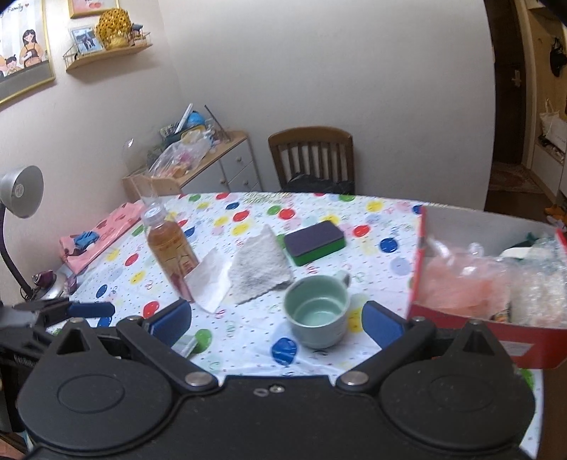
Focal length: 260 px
### Camera-wise, the dotted tablecloth at <383, 226> or the blurred tea bottle at <170, 249>, which is closer?
The blurred tea bottle

### depth from camera for the surface at <259, 119>
49.7 inches

### does the camera sit more than 20 inches from the surface at <431, 276>
No

### How far into the scene is the red box at <496, 283>, counting from the camera?
9.2 inches

### Distance of the surface at <398, 115> from the lens?
39.9 inches

### Estimate the distance from the camera to the surface at <100, 250>.
28.0 inches

